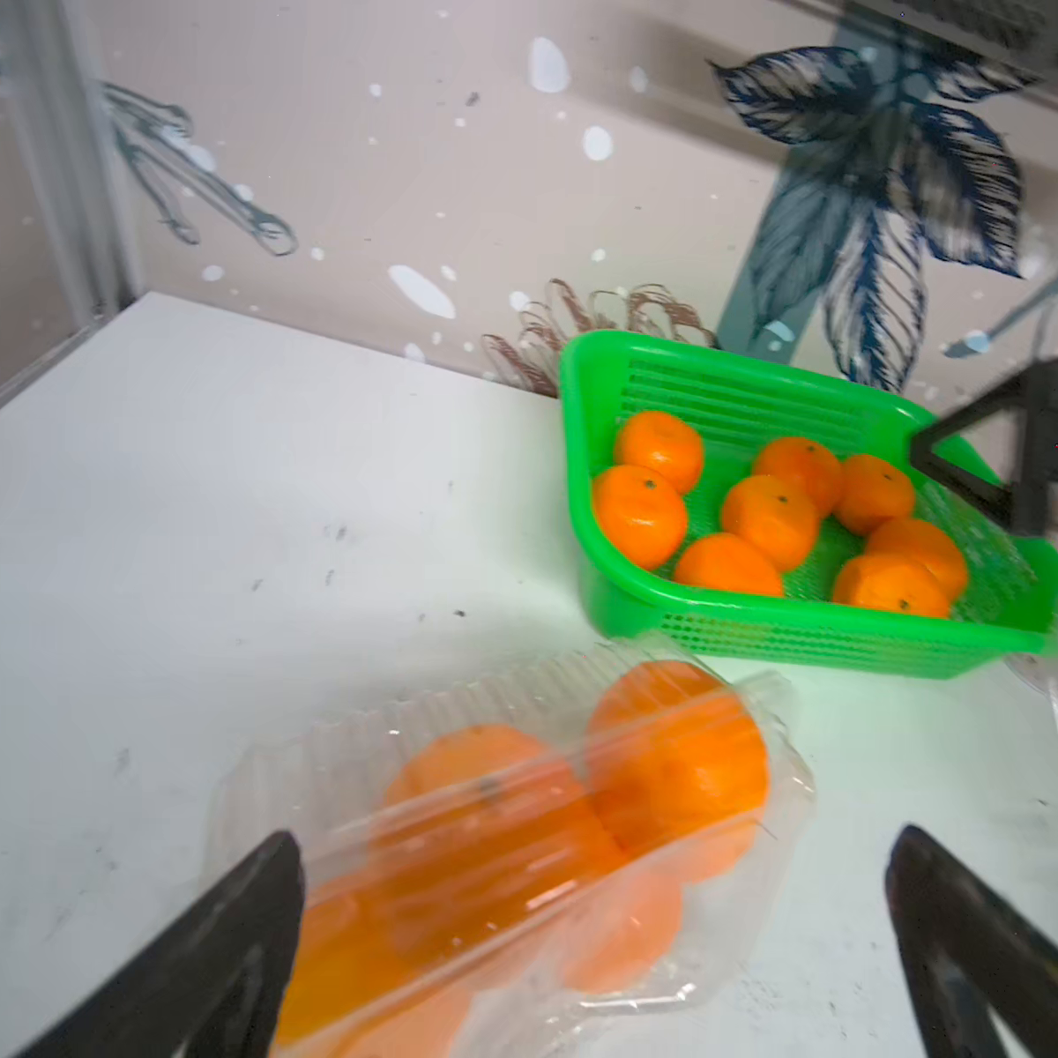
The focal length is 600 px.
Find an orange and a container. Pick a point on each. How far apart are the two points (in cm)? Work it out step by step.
Orange: at (637, 504), depth ≈ 41.1 cm
Container: at (484, 935), depth ≈ 15.1 cm
Difference across the image ≈ 12.3 cm
Depth difference = 41.1 − 15.1 = 26.0 cm
Total distance = √(difference across the image² + depth difference²) = √(12.3² + 26.0²) = 28.8 cm
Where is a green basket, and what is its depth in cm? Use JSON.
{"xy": [748, 402], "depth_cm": 53.6}
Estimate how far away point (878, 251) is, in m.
0.535
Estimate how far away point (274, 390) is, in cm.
48.1
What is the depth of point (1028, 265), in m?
0.539
